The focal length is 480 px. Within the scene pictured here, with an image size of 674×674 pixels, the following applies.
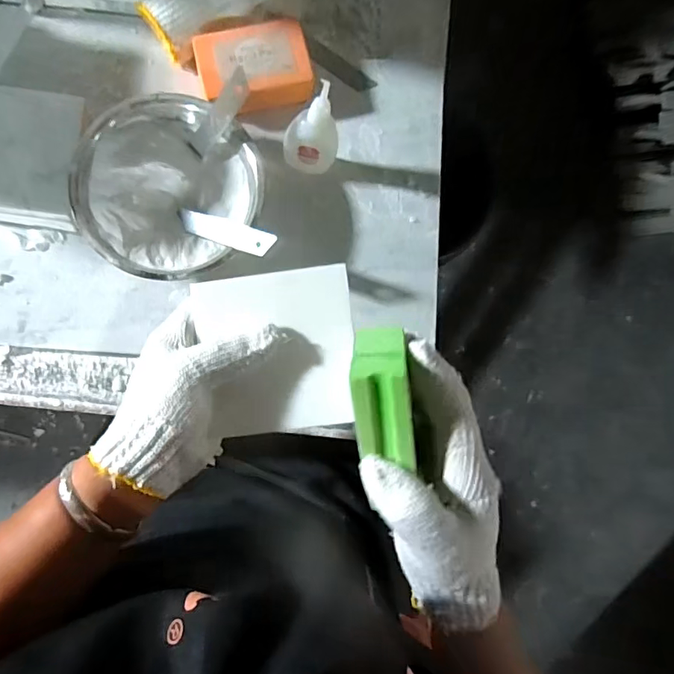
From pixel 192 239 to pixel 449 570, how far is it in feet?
0.987

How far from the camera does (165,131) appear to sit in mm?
387

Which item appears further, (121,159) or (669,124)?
(669,124)

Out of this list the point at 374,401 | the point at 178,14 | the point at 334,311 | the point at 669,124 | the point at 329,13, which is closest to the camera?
the point at 374,401

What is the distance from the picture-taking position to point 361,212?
441 millimetres

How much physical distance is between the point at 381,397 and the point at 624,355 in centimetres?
133.8

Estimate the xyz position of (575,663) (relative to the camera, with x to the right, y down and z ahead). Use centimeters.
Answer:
(56.3, 79.4, 122.4)

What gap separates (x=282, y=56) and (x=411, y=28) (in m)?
0.150

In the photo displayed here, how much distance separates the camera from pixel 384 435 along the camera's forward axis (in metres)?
0.262

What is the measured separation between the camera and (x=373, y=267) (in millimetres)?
434

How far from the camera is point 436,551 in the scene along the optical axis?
26.0 cm

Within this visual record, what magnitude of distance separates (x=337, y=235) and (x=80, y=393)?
0.262 m

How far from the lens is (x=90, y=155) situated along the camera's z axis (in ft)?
1.198

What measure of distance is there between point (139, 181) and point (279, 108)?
140mm

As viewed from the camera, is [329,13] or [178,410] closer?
[178,410]

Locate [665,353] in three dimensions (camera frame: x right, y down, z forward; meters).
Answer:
(0.846, 0.051, 1.412)

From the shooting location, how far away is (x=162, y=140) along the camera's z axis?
1.263ft

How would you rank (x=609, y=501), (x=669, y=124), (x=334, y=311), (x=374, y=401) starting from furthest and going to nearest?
(x=609, y=501), (x=669, y=124), (x=334, y=311), (x=374, y=401)

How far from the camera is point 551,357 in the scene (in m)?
1.378

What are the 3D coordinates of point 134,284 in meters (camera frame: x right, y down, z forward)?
(-0.177, -0.044, 0.398)

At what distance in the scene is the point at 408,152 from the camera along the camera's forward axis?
1.499 ft

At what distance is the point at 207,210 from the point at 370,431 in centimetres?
24.3

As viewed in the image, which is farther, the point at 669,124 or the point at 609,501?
the point at 609,501
